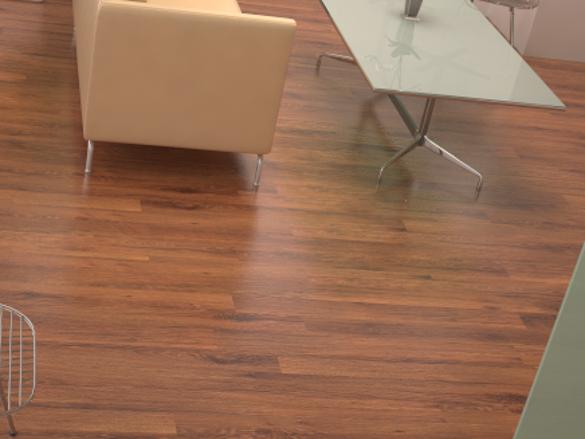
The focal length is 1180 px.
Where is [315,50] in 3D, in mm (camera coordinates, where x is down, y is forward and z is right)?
(-1024, 7236, 141)

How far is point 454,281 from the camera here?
5.08 m

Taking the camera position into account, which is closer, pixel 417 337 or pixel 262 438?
pixel 262 438

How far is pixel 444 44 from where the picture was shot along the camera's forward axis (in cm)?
600

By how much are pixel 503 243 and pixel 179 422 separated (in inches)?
84.2

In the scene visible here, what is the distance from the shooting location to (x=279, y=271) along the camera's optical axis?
4870 millimetres

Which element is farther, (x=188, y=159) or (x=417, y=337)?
(x=188, y=159)

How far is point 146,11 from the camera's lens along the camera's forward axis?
16.4ft

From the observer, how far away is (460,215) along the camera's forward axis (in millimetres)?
5640

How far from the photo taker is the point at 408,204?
5637 mm

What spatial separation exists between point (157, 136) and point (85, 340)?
1.36 meters

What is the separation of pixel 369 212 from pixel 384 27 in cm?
111

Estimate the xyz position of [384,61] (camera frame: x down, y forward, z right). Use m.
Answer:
(-0.75, 5.64, 0.43)

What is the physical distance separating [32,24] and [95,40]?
1.90m

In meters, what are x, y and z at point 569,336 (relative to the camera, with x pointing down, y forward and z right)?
(0.35, 3.59, 0.83)

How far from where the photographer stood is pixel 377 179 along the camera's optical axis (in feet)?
19.0

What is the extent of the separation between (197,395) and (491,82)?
239cm

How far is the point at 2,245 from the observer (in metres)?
4.64

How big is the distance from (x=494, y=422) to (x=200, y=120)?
1927mm

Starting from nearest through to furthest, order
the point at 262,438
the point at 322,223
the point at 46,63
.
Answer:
the point at 262,438 → the point at 322,223 → the point at 46,63

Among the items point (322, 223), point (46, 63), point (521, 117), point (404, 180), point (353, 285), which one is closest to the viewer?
point (353, 285)

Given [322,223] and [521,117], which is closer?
[322,223]

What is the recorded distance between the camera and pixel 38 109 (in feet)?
19.0
